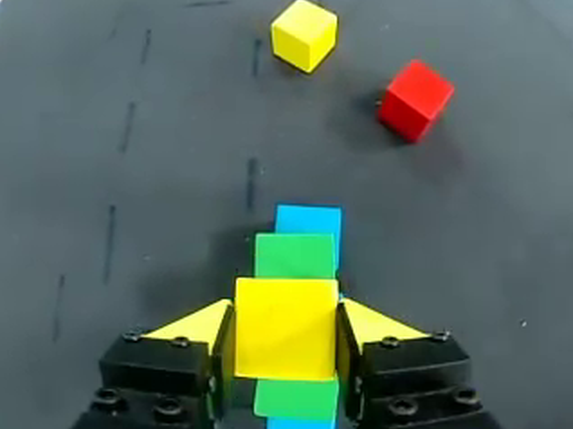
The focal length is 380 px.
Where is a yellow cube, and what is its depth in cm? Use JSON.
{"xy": [305, 31], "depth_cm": 22.2}
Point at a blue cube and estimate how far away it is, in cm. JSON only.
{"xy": [292, 217], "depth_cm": 17.8}
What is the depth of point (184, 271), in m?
0.20
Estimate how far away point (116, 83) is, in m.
0.25
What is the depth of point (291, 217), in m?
0.18
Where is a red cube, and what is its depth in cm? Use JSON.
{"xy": [417, 98], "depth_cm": 20.1}
